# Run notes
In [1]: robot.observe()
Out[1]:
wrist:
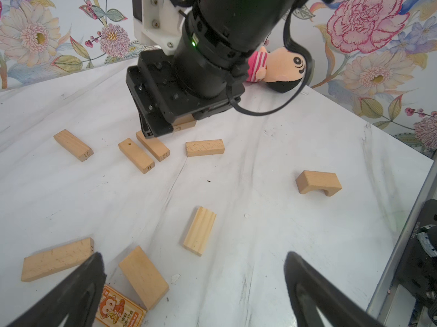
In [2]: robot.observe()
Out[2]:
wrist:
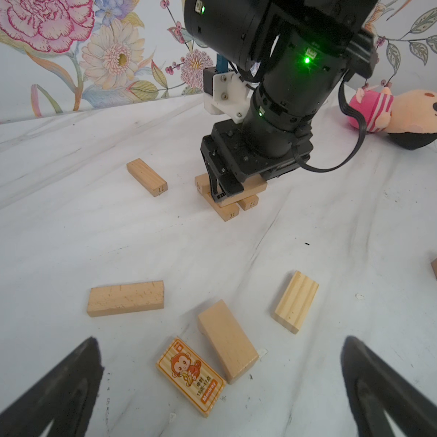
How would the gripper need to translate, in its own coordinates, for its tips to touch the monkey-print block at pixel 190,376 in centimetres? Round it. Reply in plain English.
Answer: The fingertips need to go 3 centimetres left, 13 centimetres down and 7 centimetres forward.
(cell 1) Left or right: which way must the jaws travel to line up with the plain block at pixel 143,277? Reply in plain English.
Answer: My answer: left.
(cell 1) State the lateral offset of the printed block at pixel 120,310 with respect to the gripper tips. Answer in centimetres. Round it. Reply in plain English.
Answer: About 8 centimetres left, I think.
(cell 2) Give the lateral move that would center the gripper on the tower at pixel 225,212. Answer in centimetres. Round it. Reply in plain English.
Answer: 1 centimetre right.
